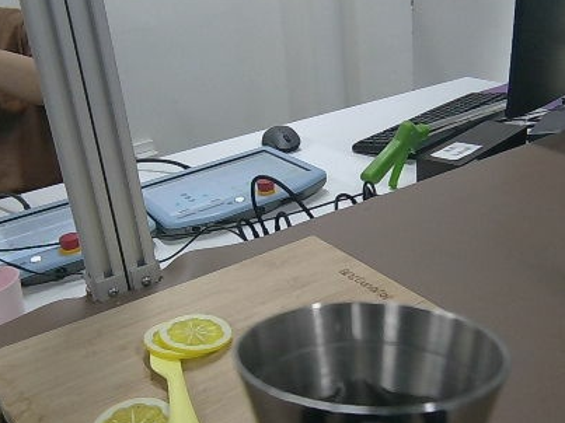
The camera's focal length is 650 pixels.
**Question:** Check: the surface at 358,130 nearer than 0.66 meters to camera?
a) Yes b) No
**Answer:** b

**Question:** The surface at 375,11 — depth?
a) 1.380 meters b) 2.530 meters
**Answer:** b

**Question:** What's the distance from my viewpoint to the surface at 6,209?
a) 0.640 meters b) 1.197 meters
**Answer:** b

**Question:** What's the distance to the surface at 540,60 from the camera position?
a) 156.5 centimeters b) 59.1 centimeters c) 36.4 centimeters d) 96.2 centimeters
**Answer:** d

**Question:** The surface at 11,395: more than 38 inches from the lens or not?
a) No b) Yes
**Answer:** a

